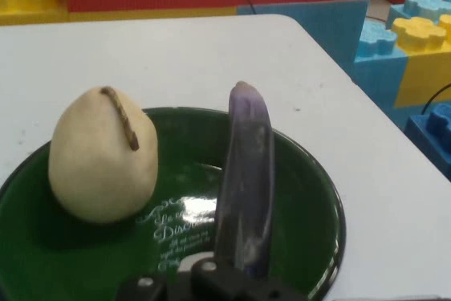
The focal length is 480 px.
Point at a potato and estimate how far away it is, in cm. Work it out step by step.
Position in the image: (103, 156)
Opposite edges: (99, 223), (108, 87)
Apparent size = sqrt((108 - 99)^2 + (223 - 87)^2) = 136 px
Actual size: about 9.0 cm
Distance from the camera = focal length * actual size / apparent size = 480 * 9.0 / 136 = 31.8 cm
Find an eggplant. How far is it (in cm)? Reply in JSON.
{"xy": [249, 180], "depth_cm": 31.5}
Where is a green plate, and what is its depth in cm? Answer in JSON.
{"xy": [320, 195], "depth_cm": 34.4}
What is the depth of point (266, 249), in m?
0.294
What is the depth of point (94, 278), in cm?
30.2
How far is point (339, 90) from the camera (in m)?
0.522
